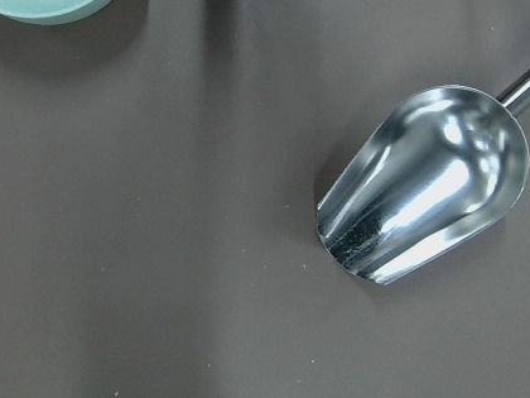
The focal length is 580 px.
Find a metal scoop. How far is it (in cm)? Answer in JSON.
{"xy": [441, 172], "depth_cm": 39.5}
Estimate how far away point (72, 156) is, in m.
0.42
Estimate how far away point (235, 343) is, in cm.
40.0
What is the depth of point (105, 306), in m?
0.40
